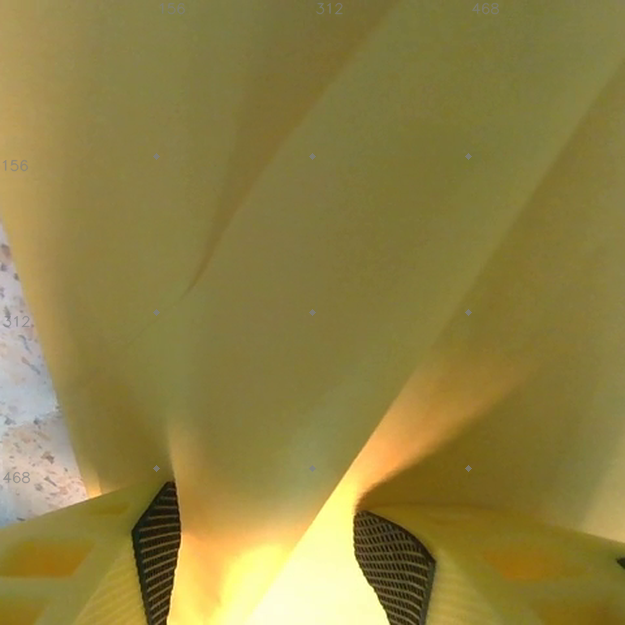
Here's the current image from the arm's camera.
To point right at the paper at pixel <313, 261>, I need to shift 0.1 inches to the right and 2.0 inches up.
